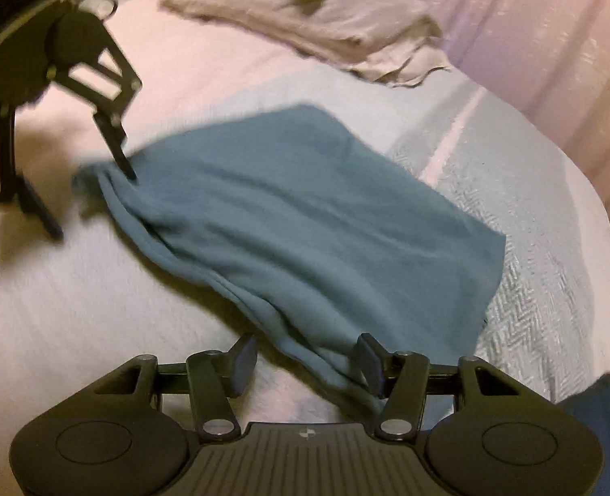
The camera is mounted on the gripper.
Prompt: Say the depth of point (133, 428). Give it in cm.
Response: Point (133, 428) lies at roughly 4.6 centimeters from the camera.

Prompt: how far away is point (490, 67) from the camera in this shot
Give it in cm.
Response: Point (490, 67) lies at roughly 111.9 centimeters from the camera.

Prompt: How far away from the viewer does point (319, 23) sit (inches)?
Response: Point (319, 23) sits 20.4 inches from the camera.

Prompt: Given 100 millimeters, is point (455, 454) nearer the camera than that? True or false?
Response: True.

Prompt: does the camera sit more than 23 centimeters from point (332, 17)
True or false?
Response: True.

